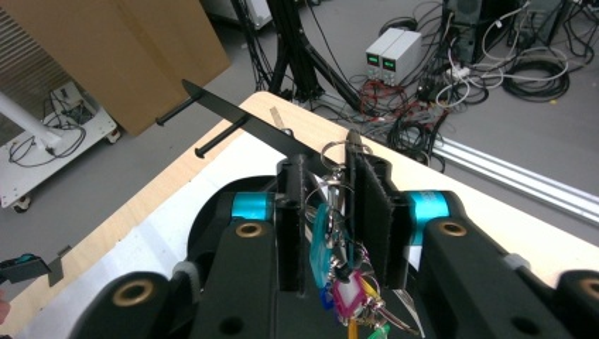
- How far is the tray @ column 236, row 112 from where the picture was taken? Round it. Write numbers in words.
- twenty-two centimetres
- Depth comparison between the spot at pixel column 226, row 54 and the spot at pixel column 445, row 123: which is farther?
- the spot at pixel column 226, row 54
- The spot at pixel column 110, row 75 is how far from the tray @ column 236, row 112? Round it. Write numbers in words.
- one hundred sixty-three centimetres
- Tell me the distance between the camera and the spot at pixel column 110, row 75. Round it. Write numbers in words.
- one hundred fifty-two centimetres
- Of the two, the spot at pixel column 557, row 30 and the spot at pixel column 465, row 181, which one is farther back?
- the spot at pixel column 557, row 30
- Estimate the camera's range to the spot at pixel column 526, row 205. Round it. Write numbers in words.
- ninety-seven centimetres
- depth from camera for the spot at pixel column 14, row 249
Round it. Write numbers in words.
- one hundred forty-six centimetres
